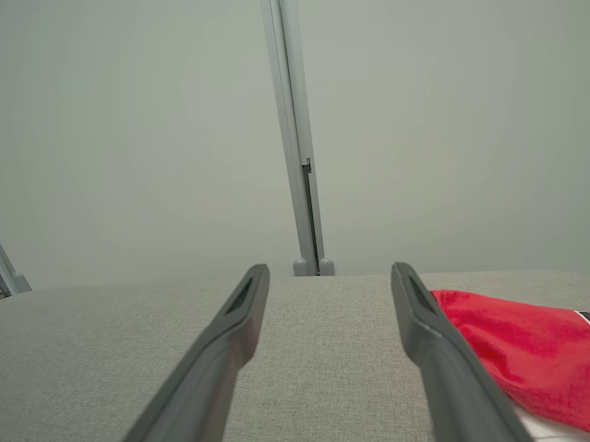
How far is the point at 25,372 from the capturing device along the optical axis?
33.2 cm

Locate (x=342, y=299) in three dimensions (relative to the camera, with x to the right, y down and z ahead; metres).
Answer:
(0.061, 0.101, 0.380)

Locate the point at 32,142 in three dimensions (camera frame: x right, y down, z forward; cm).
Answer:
(-67.9, -20.2, 85.0)

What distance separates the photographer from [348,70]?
0.633m

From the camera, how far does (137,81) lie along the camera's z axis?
29.01 inches

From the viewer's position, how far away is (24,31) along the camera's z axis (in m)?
0.752

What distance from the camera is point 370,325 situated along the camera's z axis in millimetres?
319

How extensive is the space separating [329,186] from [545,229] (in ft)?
1.682

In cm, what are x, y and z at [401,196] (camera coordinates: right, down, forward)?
(24.6, -5.8, 69.0)

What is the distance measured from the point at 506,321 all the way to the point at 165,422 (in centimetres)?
27.0

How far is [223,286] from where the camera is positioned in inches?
18.63

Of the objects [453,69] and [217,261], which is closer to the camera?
[453,69]

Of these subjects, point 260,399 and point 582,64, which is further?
point 582,64

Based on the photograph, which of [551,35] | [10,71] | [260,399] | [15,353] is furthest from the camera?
[10,71]

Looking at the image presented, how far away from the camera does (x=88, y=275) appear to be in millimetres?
975

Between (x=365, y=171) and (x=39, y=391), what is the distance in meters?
0.632

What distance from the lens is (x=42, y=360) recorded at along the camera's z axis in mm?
347

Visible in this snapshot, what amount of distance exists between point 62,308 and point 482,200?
2.675 ft

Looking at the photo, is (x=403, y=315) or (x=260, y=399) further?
(x=260, y=399)

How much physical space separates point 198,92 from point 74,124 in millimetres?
347

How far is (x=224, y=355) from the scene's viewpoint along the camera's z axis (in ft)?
0.233

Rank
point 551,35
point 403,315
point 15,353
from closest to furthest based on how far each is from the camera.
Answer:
point 403,315 < point 15,353 < point 551,35

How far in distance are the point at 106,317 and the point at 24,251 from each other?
0.814 metres
